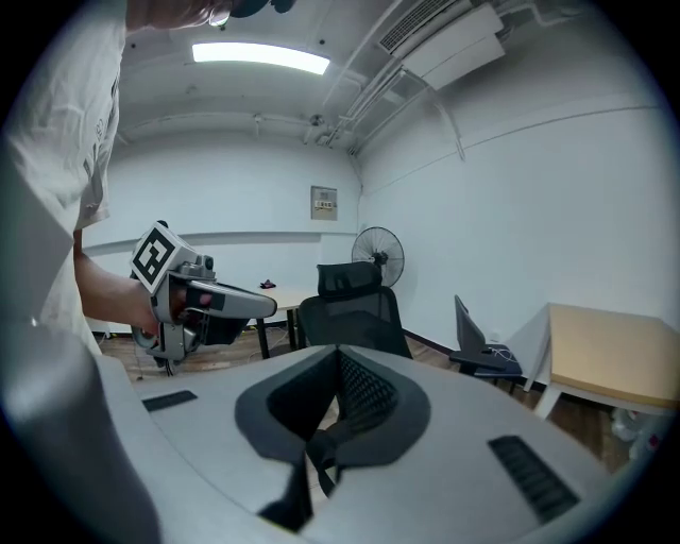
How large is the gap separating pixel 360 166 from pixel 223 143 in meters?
2.299

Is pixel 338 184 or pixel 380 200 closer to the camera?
pixel 380 200

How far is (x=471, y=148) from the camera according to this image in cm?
105.3

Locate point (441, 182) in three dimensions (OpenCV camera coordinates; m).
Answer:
(1.058, -0.915, 1.420)

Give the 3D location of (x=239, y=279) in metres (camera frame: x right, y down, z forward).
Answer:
(-1.447, 0.163, 2.054)

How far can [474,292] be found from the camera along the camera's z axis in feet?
4.059

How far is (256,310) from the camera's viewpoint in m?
0.168

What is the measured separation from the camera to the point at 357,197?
274.6 centimetres

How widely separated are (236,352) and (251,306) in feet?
6.747

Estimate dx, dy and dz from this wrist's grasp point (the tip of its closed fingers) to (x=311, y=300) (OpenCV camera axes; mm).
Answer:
(-114, 76, 534)

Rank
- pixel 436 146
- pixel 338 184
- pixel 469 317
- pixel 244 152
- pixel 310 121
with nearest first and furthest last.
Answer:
1. pixel 469 317
2. pixel 436 146
3. pixel 310 121
4. pixel 244 152
5. pixel 338 184

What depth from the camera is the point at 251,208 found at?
2.008 metres

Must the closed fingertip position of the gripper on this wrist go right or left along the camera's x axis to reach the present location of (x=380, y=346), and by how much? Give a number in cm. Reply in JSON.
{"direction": "right", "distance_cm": 18.2}

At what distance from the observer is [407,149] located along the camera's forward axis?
1716 mm

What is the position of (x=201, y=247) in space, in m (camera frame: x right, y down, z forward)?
(-1.918, -0.294, 1.776)

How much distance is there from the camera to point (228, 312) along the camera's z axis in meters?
0.153

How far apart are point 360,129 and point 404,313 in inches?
116.12

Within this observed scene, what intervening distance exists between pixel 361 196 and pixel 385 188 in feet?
1.999

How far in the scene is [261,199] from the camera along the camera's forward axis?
81.02 inches

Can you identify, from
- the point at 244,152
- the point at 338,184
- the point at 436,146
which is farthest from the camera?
the point at 338,184

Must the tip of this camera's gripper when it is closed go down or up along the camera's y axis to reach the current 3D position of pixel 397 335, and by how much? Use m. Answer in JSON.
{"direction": "down", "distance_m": 0.274}

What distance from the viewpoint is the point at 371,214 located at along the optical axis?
2527mm

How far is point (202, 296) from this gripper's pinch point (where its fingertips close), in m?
0.156

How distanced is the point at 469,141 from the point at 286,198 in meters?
2.364

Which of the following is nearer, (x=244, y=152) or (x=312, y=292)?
(x=312, y=292)

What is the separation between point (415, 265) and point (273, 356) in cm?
196.9

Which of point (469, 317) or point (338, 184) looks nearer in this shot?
point (469, 317)
